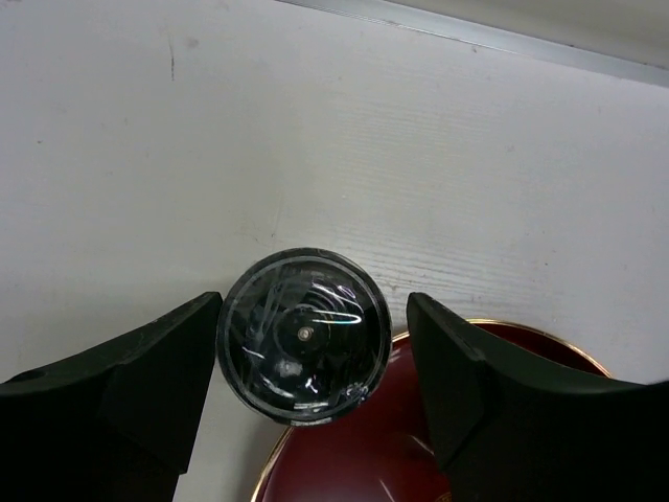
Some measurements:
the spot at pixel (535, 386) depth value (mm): 64
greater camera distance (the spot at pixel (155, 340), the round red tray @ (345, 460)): round red tray @ (345, 460)
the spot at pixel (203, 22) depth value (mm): 286
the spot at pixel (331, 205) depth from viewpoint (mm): 287
